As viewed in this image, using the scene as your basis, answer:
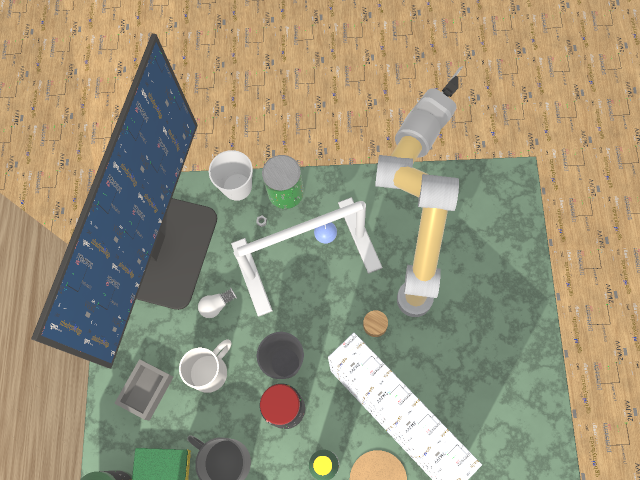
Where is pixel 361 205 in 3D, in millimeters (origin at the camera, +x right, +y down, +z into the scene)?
(73, -61, 1199)

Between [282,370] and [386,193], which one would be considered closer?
[282,370]

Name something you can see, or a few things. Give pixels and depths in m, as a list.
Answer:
- jar [282,406]: 1.155 m
- cylinder [375,323]: 1.289 m

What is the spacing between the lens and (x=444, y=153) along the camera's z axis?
2386 mm

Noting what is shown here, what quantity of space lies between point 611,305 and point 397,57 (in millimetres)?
1146

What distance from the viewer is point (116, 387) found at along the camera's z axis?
129.9cm

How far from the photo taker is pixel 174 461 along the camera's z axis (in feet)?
4.02

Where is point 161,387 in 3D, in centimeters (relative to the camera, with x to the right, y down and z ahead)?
(-29.4, 27.3, 126.1)

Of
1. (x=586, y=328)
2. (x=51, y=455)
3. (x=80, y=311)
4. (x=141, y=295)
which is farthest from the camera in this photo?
(x=586, y=328)

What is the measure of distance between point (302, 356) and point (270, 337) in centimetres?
6.8

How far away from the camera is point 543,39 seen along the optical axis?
251.0 cm

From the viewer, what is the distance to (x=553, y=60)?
2481 mm

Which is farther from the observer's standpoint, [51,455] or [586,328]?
[586,328]

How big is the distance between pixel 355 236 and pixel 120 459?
0.61m

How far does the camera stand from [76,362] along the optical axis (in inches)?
76.42

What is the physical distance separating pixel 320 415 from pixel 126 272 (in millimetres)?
441

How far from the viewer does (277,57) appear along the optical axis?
8.308ft

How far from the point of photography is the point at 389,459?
48.61 inches
